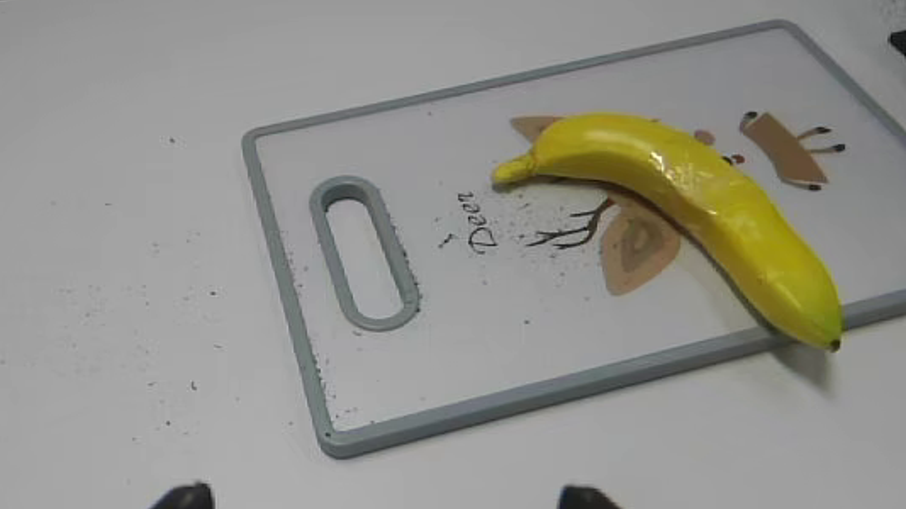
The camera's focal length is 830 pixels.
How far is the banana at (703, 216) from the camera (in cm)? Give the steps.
Actual span ≈ 16.0 cm
Edge pixels: (542, 132), (833, 284)
Span in the image = sqrt((833 - 542)^2 + (284 - 132)^2) = 328 px
Distance = focal length * actual span / span in the image = 830 * 16.0 / 328 = 40.5 cm
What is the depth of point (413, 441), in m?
0.37
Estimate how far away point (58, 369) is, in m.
0.40
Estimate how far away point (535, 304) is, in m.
0.41
